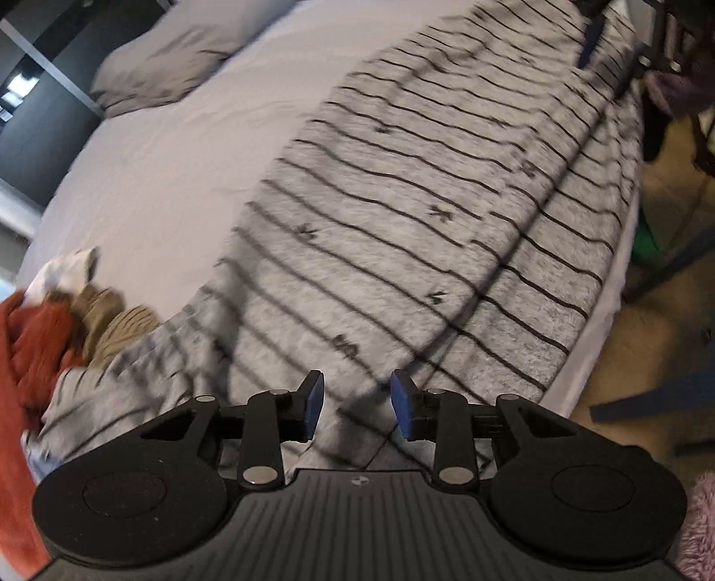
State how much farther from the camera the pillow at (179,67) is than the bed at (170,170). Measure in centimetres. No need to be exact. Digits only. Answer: 11
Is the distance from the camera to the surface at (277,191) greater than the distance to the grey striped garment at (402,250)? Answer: yes
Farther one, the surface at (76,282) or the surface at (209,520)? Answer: surface at (76,282)
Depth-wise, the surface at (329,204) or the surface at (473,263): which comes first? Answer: surface at (473,263)
